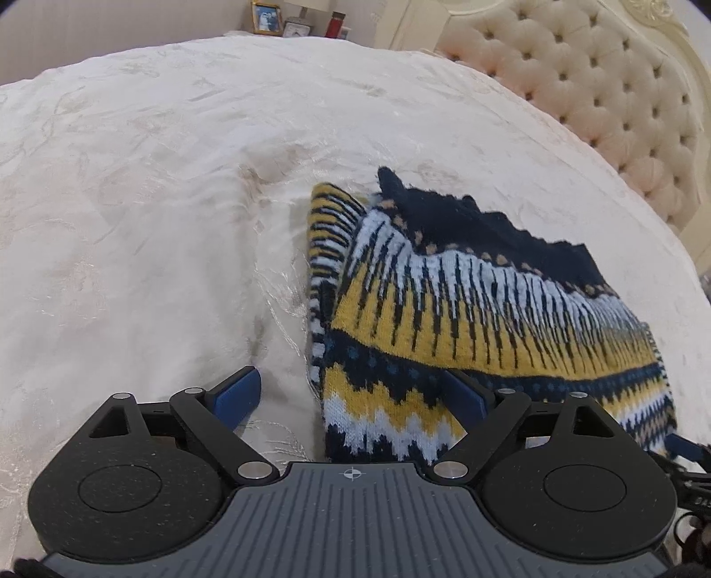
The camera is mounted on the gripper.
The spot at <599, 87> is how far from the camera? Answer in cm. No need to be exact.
76cm
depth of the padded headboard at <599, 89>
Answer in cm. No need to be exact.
77cm
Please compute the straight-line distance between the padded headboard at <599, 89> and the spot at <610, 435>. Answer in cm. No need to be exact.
136cm
